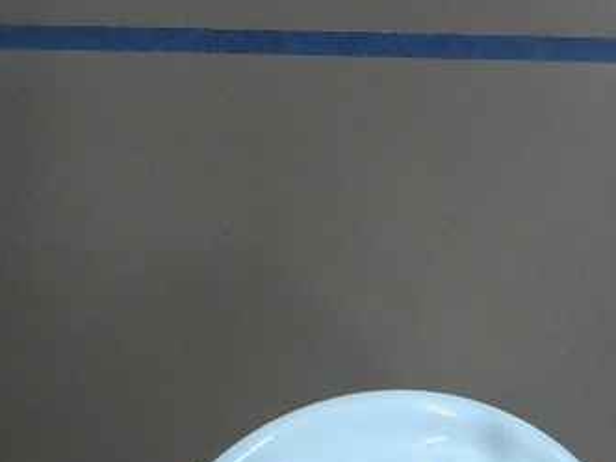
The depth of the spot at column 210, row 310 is 12 in.
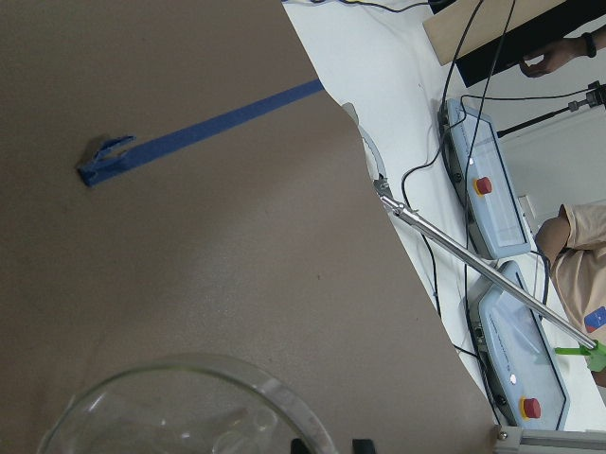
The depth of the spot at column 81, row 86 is 9 in.
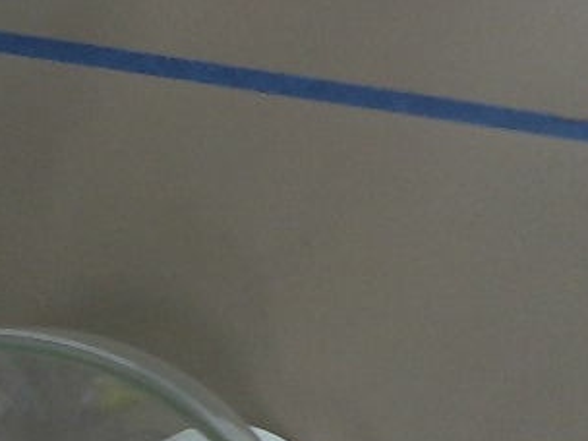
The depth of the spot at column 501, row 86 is 15 in.
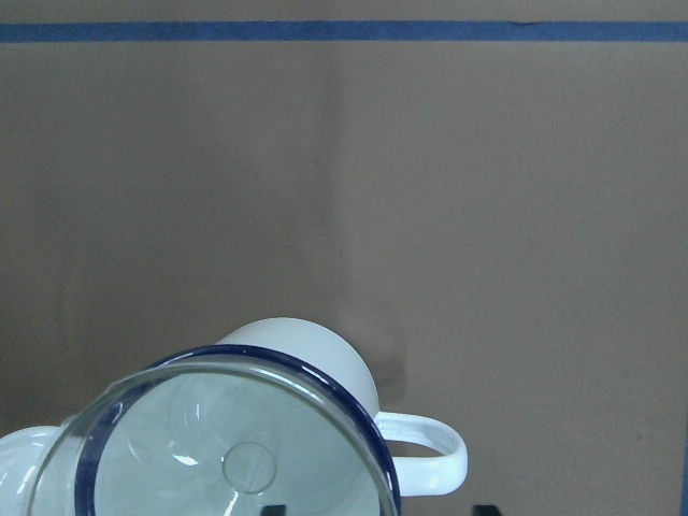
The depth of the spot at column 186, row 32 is 10 in.
